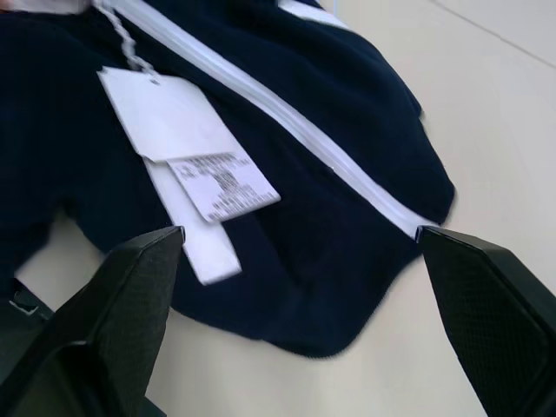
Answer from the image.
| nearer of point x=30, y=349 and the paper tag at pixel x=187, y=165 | point x=30, y=349 |
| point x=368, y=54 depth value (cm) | 23 |
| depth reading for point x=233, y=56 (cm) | 22 |
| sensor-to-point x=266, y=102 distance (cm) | 22 |
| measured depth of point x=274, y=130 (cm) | 22 |
